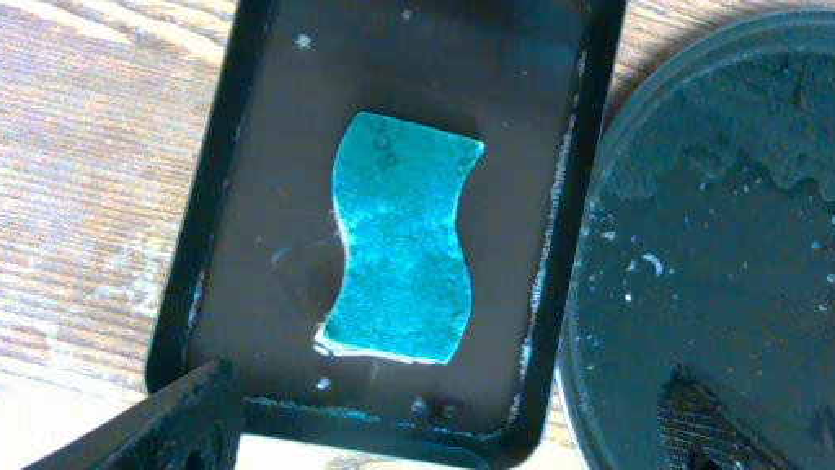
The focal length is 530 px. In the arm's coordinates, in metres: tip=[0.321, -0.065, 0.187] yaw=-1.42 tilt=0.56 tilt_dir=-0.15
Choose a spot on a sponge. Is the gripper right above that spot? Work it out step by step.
Sponge: at (400, 237)
Going straight down, the gripper lands at: (390, 295)
Error right in the image: about 0.004 m
Error up in the image: about 0.029 m
Image right, in the arm's axes = (cos(yaw), sin(yaw)) = (cos(-1.42), sin(-1.42)) = (0.150, -0.989)
Image up, in the arm's axes = (-sin(yaw), cos(yaw)) = (0.989, 0.150)
Move = error right * image right + error up * image up = 0.004 * (0.150, -0.989) + 0.029 * (0.989, 0.150) = (0.029, 0.000) m
New position = tip + move = (0.321, -0.065) + (0.029, 0.000) = (0.350, -0.065) m
Distance to move = sqrt(0.029^2 + 0.000^2) = 0.029 m
Lined up (within 0.02 m)? 0.029 >= 0.02, so no
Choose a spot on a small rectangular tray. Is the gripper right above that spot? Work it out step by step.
Small rectangular tray: at (217, 154)
Going straight down, the gripper lands at: (390, 295)
Error right in the image: about -0.086 m
Error up in the image: about 0.069 m
Image right, in the arm's axes = (cos(yaw), sin(yaw)) = (cos(-1.42), sin(-1.42)) = (0.150, -0.989)
Image up, in the arm's axes = (-sin(yaw), cos(yaw)) = (0.989, 0.150)
Move = error right * image right + error up * image up = -0.086 * (0.150, -0.989) + 0.069 * (0.989, 0.150) = (0.055, 0.095) m
New position = tip + move = (0.321, -0.065) + (0.055, 0.095) = (0.376, 0.030) m
Distance to move = sqrt(0.055^2 + 0.095^2) = 0.110 m
Lined up (within 0.02 m)? 0.110 >= 0.02, so no
